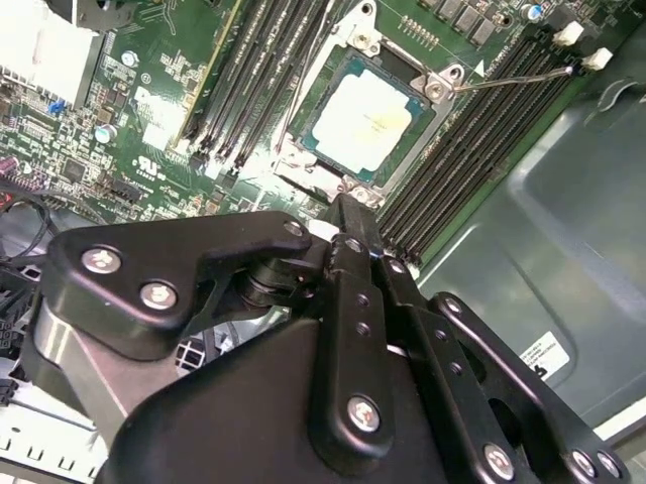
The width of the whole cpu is 6 cm.
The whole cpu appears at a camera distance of 22 cm.
